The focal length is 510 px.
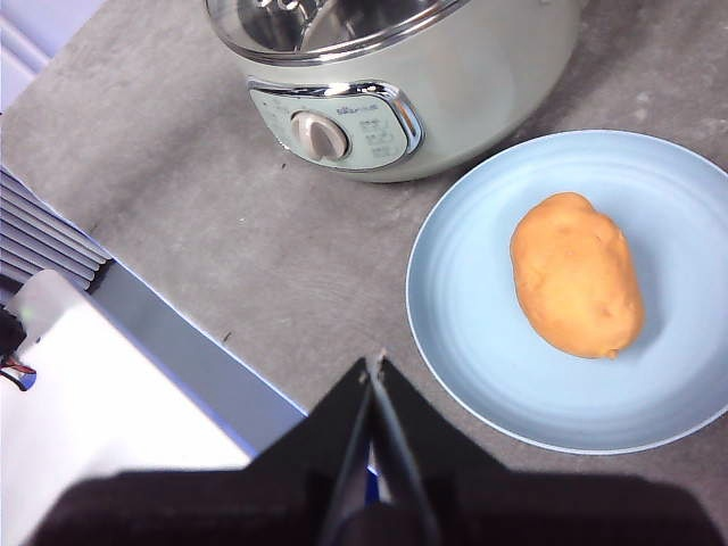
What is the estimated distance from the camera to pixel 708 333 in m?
0.28

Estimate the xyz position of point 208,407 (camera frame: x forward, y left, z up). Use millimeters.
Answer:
(378, 121, -100)

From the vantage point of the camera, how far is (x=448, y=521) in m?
0.06

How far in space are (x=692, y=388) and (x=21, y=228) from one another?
1578 millimetres

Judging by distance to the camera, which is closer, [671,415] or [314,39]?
[671,415]

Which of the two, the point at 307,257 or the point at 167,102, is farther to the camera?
the point at 167,102

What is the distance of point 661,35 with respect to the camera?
372mm

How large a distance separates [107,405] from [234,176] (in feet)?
0.72

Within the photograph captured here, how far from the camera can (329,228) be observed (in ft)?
1.33

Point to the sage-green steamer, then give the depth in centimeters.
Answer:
[455,91], 30.5 centimeters

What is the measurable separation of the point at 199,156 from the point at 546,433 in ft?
1.31

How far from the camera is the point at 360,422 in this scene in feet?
0.34

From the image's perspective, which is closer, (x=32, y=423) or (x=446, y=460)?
(x=446, y=460)

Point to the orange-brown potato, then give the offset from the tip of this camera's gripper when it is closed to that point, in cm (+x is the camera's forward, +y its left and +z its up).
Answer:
(576, 275), offset (12.5, -10.2, 2.4)

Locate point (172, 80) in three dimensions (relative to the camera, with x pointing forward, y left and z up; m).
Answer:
(0.578, 0.225, 0.215)

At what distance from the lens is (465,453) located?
0.09 m

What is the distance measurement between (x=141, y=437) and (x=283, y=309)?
5.54 inches

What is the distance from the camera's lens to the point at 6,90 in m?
1.23

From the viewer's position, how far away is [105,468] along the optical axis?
383 mm

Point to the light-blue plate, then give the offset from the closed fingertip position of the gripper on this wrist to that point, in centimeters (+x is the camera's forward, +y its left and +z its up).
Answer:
[466, 306], offset (19.8, -6.1, 0.3)
